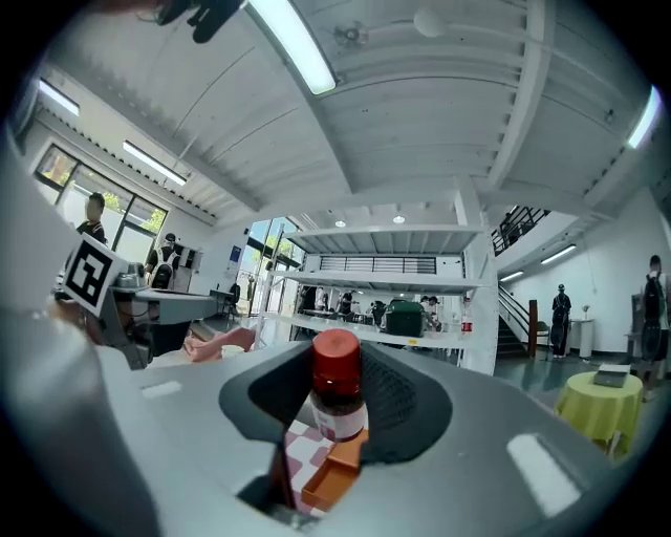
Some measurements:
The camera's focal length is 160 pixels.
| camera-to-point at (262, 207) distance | 2.74 metres |
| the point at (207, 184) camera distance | 2.20 metres |
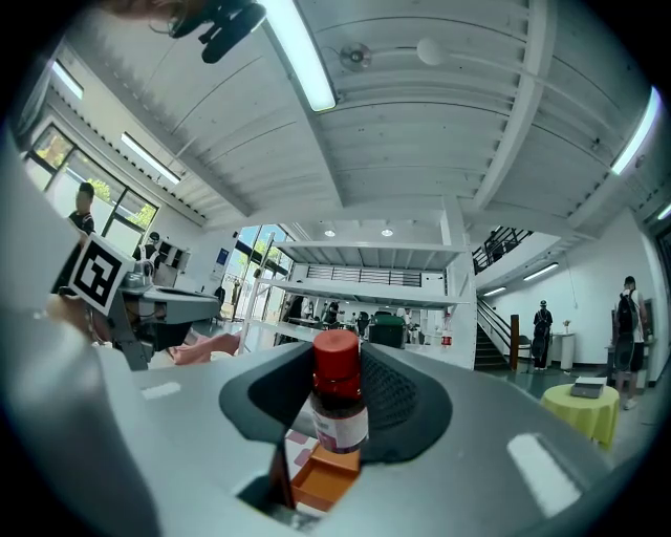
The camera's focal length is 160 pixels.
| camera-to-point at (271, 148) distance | 1.51 metres |
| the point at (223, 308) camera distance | 4.12 metres |
